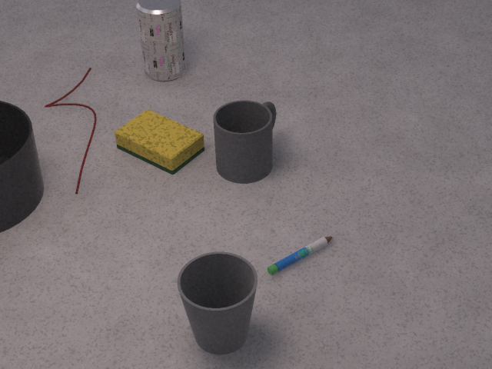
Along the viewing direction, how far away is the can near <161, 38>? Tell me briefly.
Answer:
Roughly 1.218 m.
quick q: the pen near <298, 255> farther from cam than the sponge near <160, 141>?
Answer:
No
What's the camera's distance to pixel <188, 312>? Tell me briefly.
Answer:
Pixel <188, 312> sits about 0.827 m away.
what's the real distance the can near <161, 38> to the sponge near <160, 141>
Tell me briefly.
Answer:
Best guess: 0.197 m.
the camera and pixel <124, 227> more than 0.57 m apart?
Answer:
Yes
